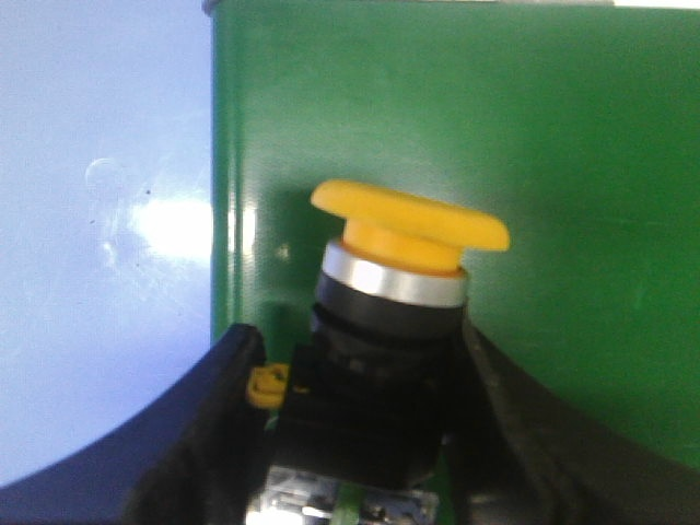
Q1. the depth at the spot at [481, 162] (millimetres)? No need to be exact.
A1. roughly 141 millimetres

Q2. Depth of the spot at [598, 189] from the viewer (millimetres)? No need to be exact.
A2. roughly 143 millimetres

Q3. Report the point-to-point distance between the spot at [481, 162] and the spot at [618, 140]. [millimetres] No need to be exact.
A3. roughly 37 millimetres

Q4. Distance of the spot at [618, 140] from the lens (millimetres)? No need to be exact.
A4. roughly 143 millimetres

